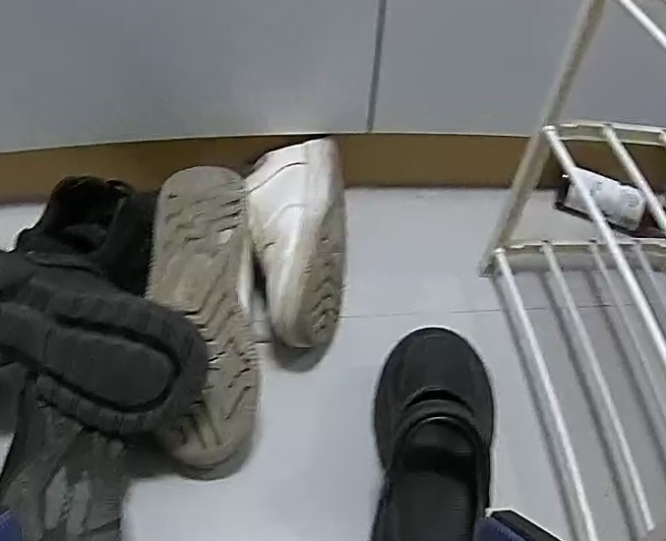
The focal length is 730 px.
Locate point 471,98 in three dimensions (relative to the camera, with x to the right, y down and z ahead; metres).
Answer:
(0.168, -0.207, 0.854)

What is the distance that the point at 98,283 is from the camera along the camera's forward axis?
606 millimetres

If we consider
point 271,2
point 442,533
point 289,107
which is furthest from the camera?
point 289,107

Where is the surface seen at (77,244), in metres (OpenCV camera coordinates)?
(-0.256, -0.029, 0.705)

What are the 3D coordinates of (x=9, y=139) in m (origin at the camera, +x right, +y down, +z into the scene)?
(-0.380, -0.164, 0.802)

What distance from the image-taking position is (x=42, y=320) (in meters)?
0.561

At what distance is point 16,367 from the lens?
708 millimetres

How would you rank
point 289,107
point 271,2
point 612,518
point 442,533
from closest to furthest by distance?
point 442,533
point 612,518
point 271,2
point 289,107

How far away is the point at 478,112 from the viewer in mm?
870

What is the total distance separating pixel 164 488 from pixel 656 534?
42.6 cm

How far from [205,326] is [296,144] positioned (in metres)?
0.301

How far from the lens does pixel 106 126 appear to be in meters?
0.817

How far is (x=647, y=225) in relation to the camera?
92.6 cm

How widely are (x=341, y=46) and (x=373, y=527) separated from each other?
50.1 cm

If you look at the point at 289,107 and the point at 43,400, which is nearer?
the point at 43,400

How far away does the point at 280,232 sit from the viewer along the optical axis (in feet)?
2.469

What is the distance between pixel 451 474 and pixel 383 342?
0.666 feet

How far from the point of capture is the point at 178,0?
71.6 cm

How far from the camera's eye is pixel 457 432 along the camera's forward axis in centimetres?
58.6

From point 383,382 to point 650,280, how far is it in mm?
414

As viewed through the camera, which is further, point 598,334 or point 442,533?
point 598,334

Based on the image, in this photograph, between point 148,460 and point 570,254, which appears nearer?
point 148,460

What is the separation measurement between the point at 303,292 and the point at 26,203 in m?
0.430
